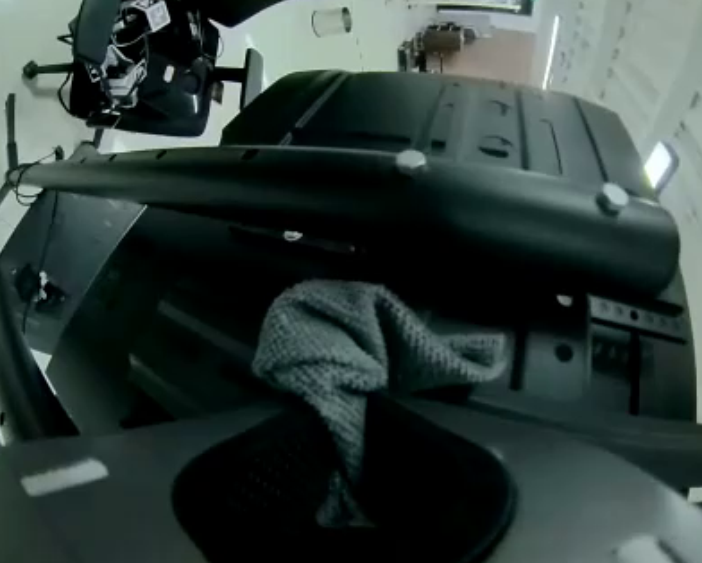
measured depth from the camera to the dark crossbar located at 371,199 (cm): 12.4
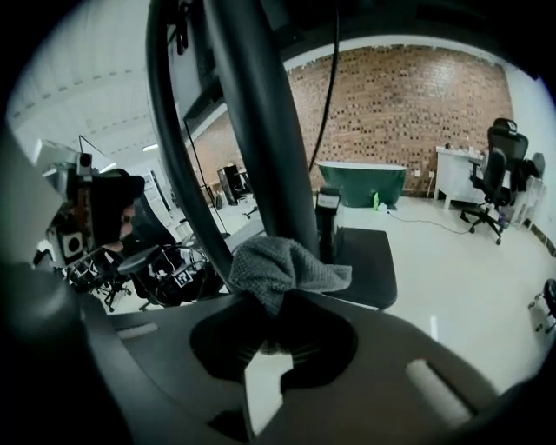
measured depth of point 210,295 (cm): 46.8
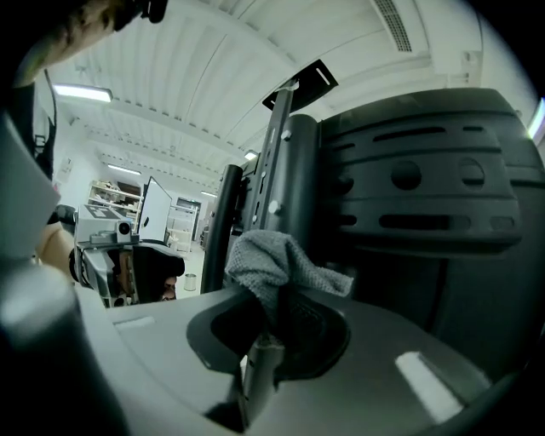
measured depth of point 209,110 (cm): 142.5
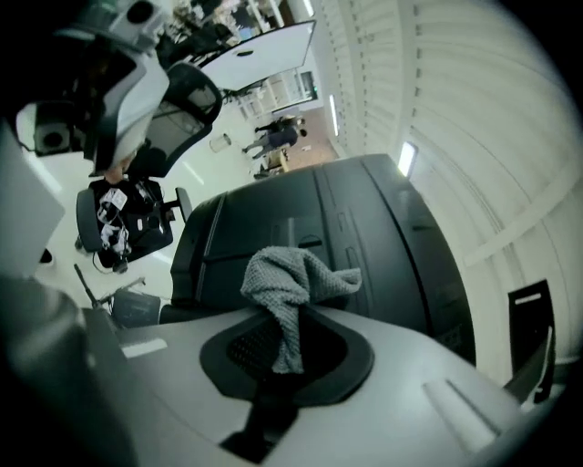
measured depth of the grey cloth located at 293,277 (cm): 9.9
